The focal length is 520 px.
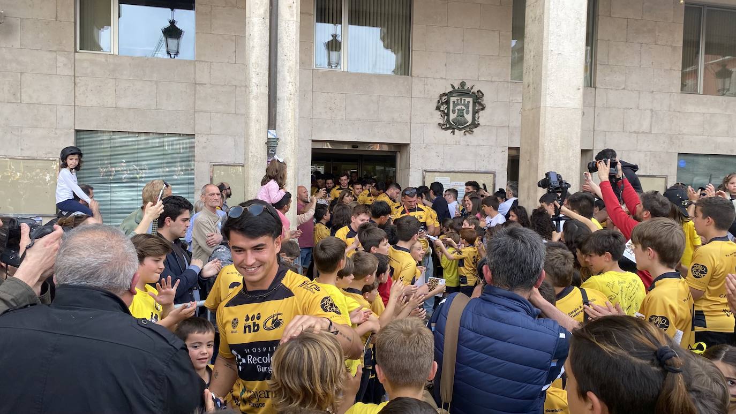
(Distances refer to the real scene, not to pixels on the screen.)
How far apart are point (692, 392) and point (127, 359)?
191 cm

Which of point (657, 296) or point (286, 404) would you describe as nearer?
point (286, 404)

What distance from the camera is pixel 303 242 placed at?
8.62 metres

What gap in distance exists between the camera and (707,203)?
4.31 metres

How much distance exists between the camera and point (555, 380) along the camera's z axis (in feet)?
9.82

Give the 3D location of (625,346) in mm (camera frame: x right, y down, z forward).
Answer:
(825, 445, 1657)

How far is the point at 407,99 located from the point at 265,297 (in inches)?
430

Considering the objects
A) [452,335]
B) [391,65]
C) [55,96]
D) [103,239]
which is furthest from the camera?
[391,65]

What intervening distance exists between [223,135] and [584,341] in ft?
36.0

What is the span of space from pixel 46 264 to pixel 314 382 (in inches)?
52.7

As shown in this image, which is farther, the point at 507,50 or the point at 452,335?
the point at 507,50

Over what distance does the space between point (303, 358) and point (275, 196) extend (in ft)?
15.7

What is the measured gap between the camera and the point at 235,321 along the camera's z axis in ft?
7.94

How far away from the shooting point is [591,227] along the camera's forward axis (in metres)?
5.36

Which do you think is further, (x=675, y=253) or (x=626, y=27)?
(x=626, y=27)

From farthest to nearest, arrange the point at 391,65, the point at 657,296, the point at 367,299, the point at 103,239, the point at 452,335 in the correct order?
the point at 391,65, the point at 367,299, the point at 657,296, the point at 452,335, the point at 103,239

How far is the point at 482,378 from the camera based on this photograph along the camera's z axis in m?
2.51

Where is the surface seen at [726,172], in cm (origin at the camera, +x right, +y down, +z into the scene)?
(988, -95, 1430)

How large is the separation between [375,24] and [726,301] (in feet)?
34.9

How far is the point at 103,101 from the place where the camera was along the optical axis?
1120cm

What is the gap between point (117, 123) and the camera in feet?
37.0

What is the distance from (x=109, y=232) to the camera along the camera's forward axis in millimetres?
2100

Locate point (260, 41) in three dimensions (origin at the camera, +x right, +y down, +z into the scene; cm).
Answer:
(-166, -256, 801)
